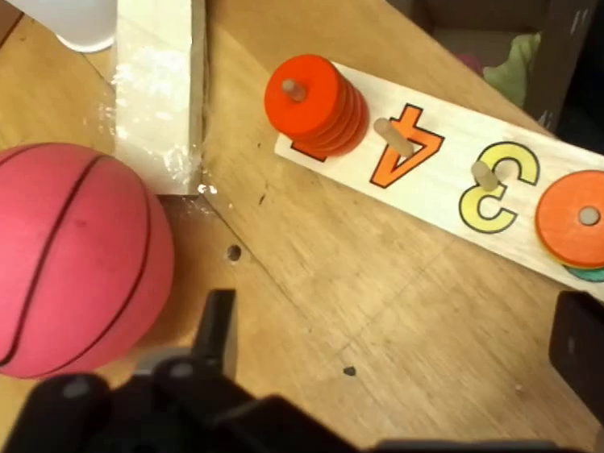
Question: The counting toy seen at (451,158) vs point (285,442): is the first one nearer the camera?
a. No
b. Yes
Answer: a. No

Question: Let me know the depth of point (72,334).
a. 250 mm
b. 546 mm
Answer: a. 250 mm

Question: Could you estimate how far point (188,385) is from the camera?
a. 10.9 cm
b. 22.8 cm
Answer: a. 10.9 cm

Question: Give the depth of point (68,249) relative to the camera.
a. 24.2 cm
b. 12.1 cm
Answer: a. 24.2 cm

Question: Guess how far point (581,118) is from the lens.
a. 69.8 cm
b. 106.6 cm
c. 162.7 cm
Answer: b. 106.6 cm

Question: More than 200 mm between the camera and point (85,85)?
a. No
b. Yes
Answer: b. Yes

